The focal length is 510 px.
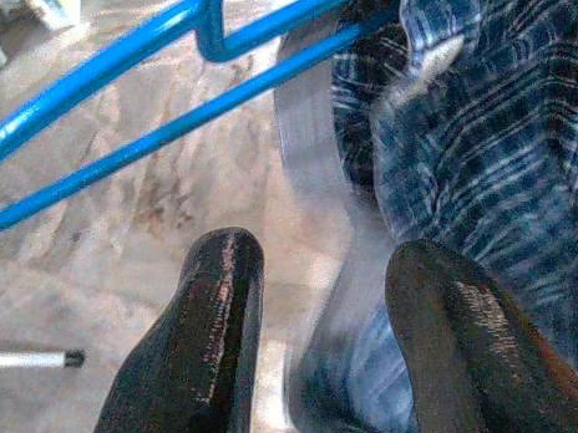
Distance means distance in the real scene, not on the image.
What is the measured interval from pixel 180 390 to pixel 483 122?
0.181m

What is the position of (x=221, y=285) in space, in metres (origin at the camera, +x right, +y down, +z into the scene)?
(-0.010, 0.010, 0.074)

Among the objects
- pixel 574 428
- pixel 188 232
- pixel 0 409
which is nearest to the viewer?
pixel 574 428

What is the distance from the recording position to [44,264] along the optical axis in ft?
3.431

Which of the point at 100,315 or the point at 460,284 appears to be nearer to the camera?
the point at 460,284

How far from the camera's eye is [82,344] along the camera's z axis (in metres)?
0.918

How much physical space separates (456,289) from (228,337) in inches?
1.33

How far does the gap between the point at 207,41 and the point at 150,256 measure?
92.3 centimetres

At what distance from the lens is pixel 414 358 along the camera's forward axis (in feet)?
0.271

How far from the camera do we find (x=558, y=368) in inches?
2.41

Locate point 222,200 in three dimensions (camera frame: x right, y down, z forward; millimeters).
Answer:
(-146, -34, 1120)

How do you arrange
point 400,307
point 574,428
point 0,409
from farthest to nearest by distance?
1. point 0,409
2. point 400,307
3. point 574,428

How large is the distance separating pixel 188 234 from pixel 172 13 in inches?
37.51

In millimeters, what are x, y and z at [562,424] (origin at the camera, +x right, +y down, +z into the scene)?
(31, 23, 56)

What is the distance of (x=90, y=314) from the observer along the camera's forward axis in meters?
0.955

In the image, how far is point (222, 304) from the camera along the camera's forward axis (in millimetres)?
71

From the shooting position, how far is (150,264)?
101.9 cm

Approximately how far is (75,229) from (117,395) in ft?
3.700

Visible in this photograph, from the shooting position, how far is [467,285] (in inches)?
2.92

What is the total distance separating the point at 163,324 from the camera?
69mm

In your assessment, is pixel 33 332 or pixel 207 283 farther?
pixel 33 332

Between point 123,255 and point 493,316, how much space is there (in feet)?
3.411

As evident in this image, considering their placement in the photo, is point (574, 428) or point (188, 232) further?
point (188, 232)
